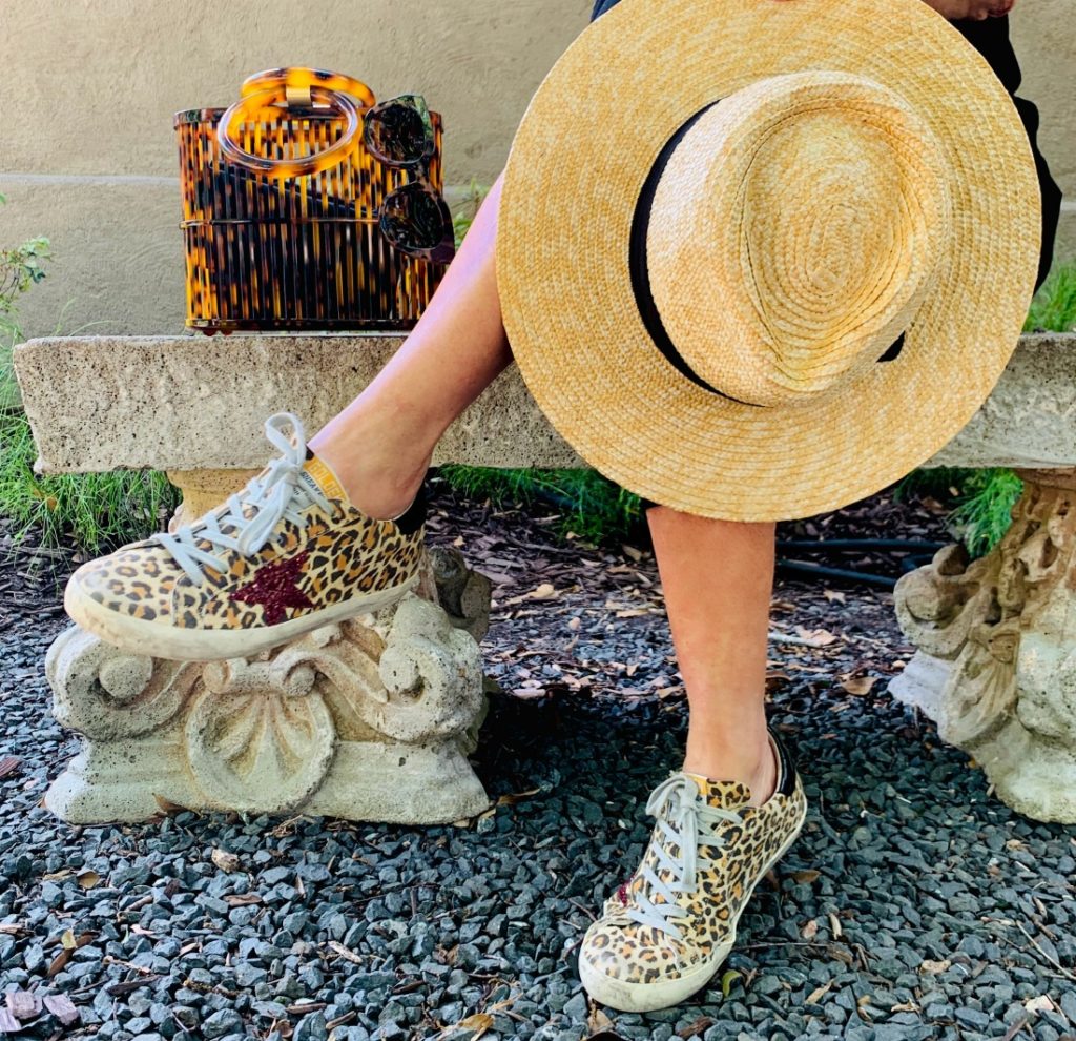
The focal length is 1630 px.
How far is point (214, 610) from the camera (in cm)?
114.8
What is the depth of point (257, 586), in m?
1.16
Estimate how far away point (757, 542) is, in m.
1.16
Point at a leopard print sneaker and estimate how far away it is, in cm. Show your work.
Location: (251, 564)
Endpoints: (74, 619), (425, 512)
Size in the image = sqrt((425 - 74)^2 + (619 - 512)^2) = 367 px
Real size: about 26.3 cm
Distance from the camera = focal length * real size / size in the image = 1630 * 26.3 / 367 = 116.8 cm
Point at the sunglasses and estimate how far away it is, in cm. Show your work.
Location: (416, 197)
Endpoints: (393, 98), (428, 260)
Size in the image = sqrt((428 - 393)^2 + (260 - 98)^2) = 166 px
Real size: about 13.6 cm
Distance from the camera = focal length * real size / size in the image = 1630 * 13.6 / 166 = 133.5 cm
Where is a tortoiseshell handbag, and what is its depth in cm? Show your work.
Location: (311, 207)
Endpoints: (184, 213), (442, 198)
Size in the image = sqrt((442 - 184)^2 + (213 - 198)^2) = 258 px
Real size: about 21.0 cm
Distance from the camera = focal length * real size / size in the image = 1630 * 21.0 / 258 = 132.7 cm
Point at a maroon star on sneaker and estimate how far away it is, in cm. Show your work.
Location: (275, 589)
Endpoints: (244, 603), (308, 554)
Size in the image = sqrt((308 - 244)^2 + (603 - 554)^2) = 81 px
Real size: about 5.7 cm
Distance from the camera = focal length * real size / size in the image = 1630 * 5.7 / 81 = 114.7 cm
